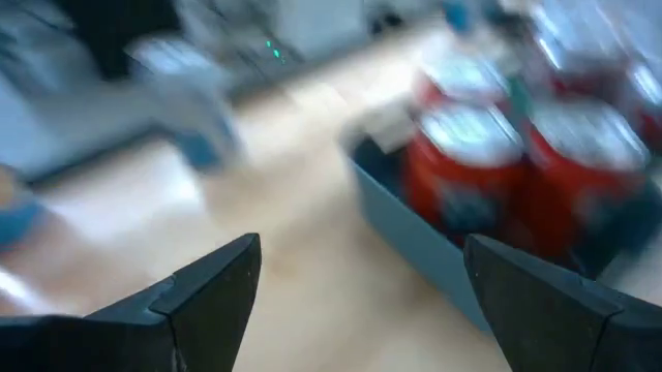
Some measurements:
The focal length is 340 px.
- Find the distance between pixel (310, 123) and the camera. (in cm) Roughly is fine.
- Around 37 cm.
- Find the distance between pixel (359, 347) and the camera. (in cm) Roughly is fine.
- Around 23 cm.
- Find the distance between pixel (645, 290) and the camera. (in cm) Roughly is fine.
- Around 24 cm.
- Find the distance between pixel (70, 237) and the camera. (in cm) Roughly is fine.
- Around 29 cm.
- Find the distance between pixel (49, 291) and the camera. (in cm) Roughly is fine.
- Around 26 cm.
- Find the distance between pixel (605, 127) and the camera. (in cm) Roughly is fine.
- Around 18 cm.
